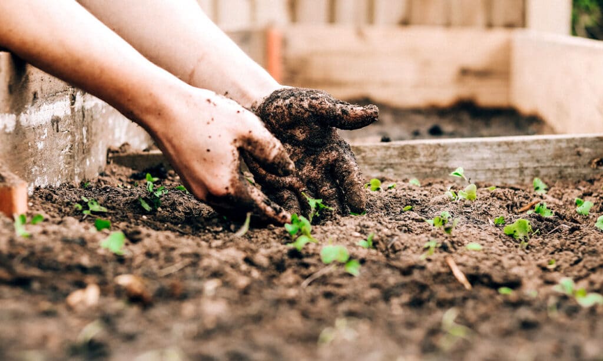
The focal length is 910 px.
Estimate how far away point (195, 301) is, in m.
0.99
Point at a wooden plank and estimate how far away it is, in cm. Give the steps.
Pixel: (401, 63)
Edge pixels: (283, 56), (509, 69)
Apparent span = sqrt((509 - 283)**2 + (69 - 56)**2) = 226 px
Physical span ~ 66.7 cm
Distance = focal length * physical span / apparent span = 910 * 66.7 / 226 = 268.6 cm
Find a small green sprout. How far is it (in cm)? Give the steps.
Pixel: (340, 258)
Edge pixels: (322, 248), (359, 269)
Apparent span = sqrt((359 - 322)**2 + (269 - 248)**2) = 43 px
Physical span ~ 5.1 cm
Distance = focal length * physical span / apparent span = 910 * 5.1 / 43 = 107.9 cm
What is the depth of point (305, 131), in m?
1.35
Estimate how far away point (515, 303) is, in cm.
102.4
